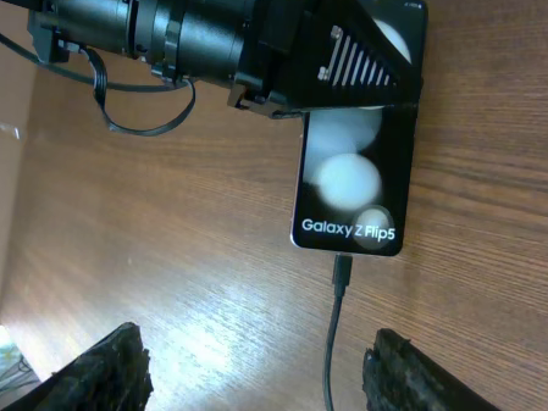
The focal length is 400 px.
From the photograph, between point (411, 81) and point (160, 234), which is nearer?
point (411, 81)

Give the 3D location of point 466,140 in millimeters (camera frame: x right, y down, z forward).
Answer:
(113, -38, 235)

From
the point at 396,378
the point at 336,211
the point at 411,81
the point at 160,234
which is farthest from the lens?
the point at 160,234

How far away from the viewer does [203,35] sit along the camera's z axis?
182 mm

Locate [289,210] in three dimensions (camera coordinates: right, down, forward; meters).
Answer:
(0.012, 0.004, 0.316)

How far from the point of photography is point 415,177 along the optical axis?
0.829 ft

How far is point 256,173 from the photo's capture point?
34.4 centimetres

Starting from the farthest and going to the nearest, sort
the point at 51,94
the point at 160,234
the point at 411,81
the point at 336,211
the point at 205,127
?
the point at 51,94
the point at 160,234
the point at 205,127
the point at 336,211
the point at 411,81

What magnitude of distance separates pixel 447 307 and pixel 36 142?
76.0 centimetres

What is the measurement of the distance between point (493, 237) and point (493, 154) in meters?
0.046

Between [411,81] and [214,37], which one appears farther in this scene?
[411,81]

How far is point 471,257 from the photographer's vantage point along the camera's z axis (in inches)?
8.96

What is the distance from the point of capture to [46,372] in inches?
23.62

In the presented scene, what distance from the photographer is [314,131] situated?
234 millimetres

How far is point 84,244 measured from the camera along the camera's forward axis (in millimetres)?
552

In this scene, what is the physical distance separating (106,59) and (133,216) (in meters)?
0.251

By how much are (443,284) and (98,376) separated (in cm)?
21.3

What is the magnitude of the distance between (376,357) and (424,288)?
0.541 ft

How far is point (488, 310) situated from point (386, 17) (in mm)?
174

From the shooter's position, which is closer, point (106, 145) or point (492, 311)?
point (492, 311)

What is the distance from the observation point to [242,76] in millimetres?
178

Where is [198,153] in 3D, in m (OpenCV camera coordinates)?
(-0.077, -0.053, 0.400)

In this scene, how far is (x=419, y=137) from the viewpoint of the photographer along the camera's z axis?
25.3 centimetres
